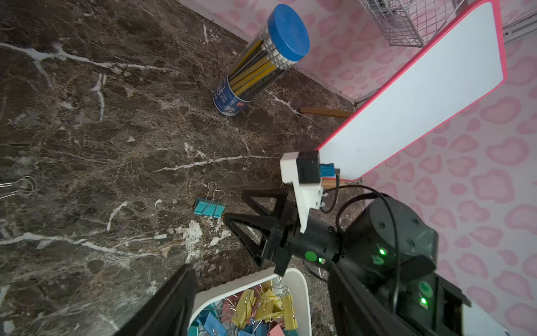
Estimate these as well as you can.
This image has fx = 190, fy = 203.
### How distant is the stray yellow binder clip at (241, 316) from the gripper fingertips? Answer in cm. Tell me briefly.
27.9 centimetres in a straight line.

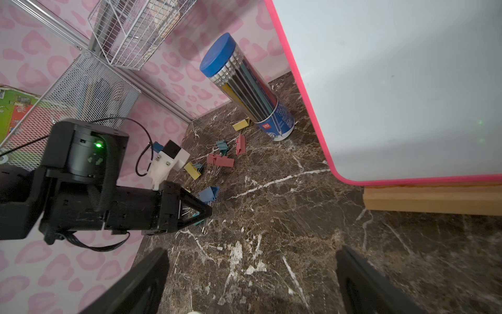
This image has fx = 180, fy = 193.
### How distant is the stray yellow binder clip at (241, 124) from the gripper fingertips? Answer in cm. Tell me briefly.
42.7 centimetres in a straight line.

